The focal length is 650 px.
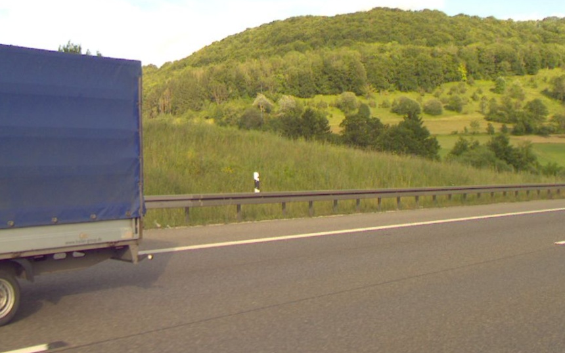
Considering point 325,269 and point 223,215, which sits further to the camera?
point 223,215

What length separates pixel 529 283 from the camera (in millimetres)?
8954

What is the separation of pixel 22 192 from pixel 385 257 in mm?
6587

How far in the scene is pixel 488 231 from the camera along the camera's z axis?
51.3ft

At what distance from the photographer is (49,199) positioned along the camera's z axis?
19.4 ft

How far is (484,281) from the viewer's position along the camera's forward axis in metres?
9.02

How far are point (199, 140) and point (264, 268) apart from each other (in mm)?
17879

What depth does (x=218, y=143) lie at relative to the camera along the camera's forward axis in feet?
89.5

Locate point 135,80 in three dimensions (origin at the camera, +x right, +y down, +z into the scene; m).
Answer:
(-1.54, -0.98, 6.76)

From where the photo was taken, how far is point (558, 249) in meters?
12.8

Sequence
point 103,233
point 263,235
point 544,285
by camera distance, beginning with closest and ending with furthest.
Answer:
point 103,233 < point 544,285 < point 263,235

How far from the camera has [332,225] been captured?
16104 mm

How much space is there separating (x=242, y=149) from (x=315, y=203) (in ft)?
23.5

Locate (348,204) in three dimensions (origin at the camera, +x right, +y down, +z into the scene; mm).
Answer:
(2235, 940, 24214)

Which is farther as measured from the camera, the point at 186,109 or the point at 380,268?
the point at 186,109

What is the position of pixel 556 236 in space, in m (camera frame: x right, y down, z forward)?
(5.51, 1.18, 15.05)

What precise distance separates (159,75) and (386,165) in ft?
82.6

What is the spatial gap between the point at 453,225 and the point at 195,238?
23.8 ft

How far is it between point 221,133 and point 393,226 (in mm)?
13620

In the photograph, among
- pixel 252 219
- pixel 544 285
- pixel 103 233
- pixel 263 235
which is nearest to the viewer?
pixel 103 233

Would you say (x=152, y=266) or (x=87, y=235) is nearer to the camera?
(x=87, y=235)

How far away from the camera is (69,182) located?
6.11 metres

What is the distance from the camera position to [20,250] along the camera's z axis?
569cm
